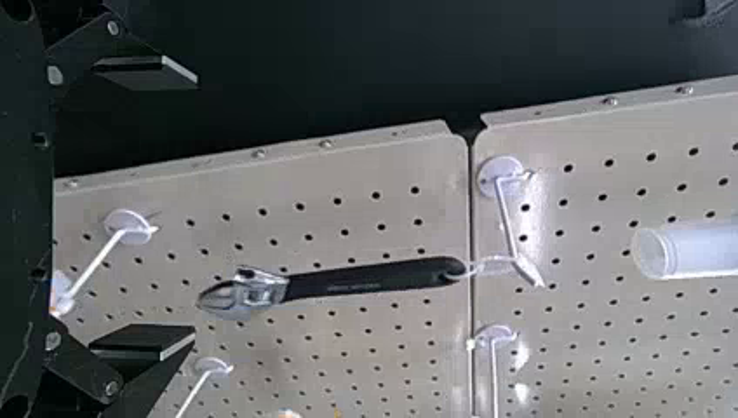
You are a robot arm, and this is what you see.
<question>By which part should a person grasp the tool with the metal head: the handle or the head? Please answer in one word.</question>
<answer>Handle</answer>
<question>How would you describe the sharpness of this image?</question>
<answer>Somewhat soft and grainy</answer>
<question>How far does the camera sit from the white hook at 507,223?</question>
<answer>24.3 centimetres.</answer>
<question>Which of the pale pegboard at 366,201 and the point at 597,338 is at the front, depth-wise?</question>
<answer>The pale pegboard at 366,201.</answer>
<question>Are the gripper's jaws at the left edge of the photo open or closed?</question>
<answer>The gripper's jaws are open, with a wide gap between them.</answer>
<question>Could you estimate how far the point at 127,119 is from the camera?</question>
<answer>30.4 centimetres.</answer>
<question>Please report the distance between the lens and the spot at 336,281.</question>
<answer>20.8 centimetres.</answer>
